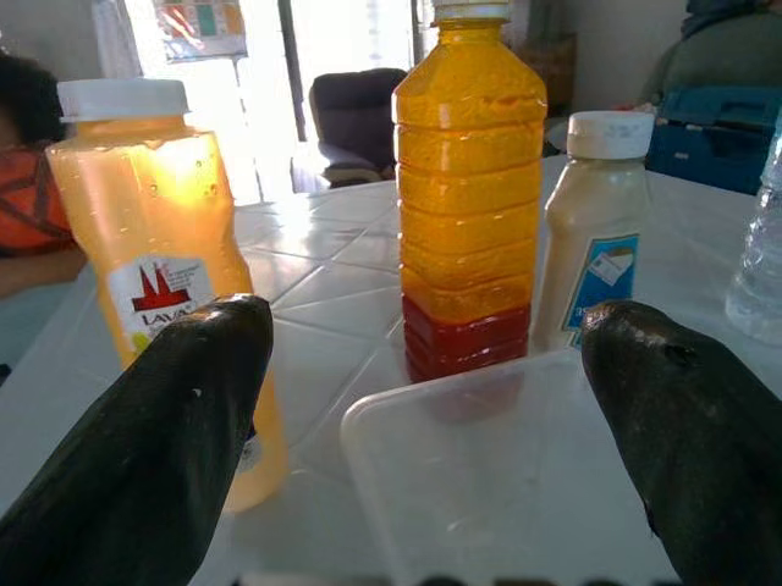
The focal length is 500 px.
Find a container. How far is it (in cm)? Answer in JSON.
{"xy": [471, 104], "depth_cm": 19.8}
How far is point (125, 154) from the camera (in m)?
0.153
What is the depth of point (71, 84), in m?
0.151
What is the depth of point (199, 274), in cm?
17.1
